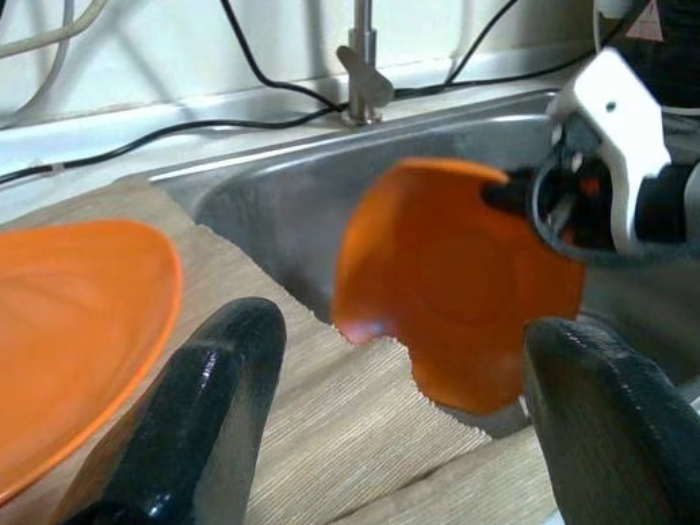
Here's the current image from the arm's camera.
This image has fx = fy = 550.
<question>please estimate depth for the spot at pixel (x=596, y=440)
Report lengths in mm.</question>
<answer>73</answer>
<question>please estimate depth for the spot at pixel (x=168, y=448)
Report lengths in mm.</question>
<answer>61</answer>
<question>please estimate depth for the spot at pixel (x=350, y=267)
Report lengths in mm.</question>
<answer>367</answer>
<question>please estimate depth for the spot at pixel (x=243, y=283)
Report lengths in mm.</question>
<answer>319</answer>
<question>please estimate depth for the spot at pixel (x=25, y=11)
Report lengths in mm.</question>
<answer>438</answer>
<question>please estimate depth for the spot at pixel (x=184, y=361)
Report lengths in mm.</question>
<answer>75</answer>
